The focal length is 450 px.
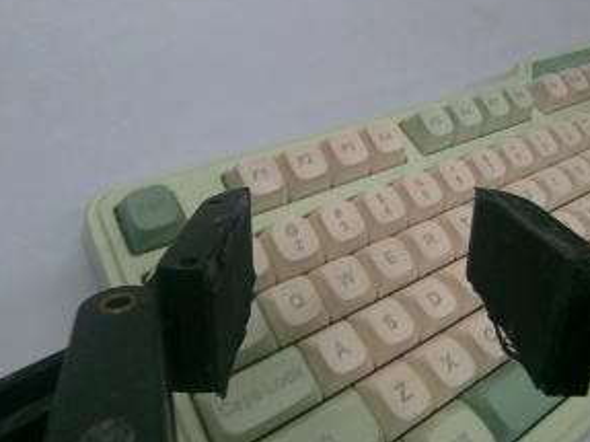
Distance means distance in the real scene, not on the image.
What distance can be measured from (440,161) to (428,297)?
6.9cm

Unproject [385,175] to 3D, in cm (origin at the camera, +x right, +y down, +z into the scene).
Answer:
(3.6, -1.8, 17.7)

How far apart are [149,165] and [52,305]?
0.07 meters

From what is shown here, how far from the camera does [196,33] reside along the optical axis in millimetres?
265

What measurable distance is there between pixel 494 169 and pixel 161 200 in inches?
5.22

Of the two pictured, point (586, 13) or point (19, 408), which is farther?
point (586, 13)

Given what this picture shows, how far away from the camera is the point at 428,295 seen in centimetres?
14.6

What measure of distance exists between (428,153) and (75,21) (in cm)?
20.9

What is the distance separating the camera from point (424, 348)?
137 millimetres

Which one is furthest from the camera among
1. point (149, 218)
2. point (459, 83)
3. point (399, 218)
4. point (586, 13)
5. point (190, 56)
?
point (586, 13)

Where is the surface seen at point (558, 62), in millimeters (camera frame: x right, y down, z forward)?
(155, -93, 252)

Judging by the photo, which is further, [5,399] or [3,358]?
[3,358]

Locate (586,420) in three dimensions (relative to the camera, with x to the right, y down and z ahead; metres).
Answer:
(0.093, 0.064, 0.137)

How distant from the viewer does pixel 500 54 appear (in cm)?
31.0

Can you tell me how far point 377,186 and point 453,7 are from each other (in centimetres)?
24.5

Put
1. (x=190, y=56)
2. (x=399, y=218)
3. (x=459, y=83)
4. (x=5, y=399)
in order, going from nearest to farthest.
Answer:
(x=5, y=399) < (x=399, y=218) < (x=190, y=56) < (x=459, y=83)

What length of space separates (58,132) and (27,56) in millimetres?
59

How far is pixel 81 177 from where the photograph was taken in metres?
0.19

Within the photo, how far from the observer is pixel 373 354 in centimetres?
13.4

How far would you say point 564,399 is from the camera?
0.14 metres

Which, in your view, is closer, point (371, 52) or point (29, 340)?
point (29, 340)

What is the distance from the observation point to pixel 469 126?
7.64 inches

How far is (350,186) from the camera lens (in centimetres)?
17.1
